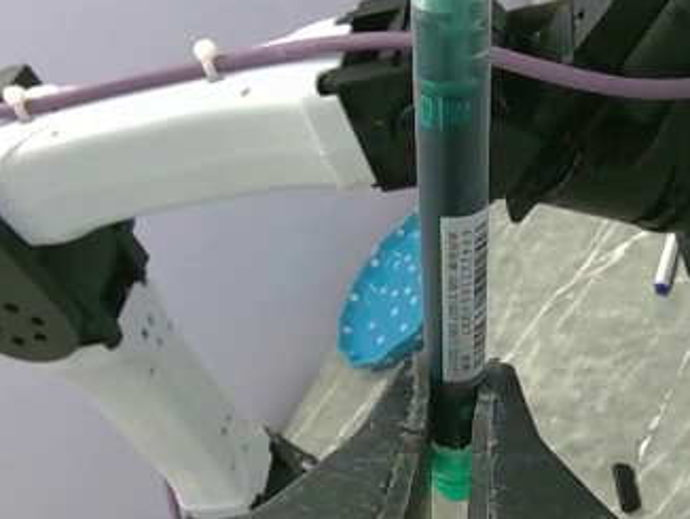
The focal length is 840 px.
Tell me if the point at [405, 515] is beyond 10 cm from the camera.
No
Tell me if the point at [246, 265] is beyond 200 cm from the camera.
No
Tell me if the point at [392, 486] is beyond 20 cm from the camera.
No
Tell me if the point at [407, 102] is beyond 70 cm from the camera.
No
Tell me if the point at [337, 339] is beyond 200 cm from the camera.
No
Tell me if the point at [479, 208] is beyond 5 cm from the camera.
Yes
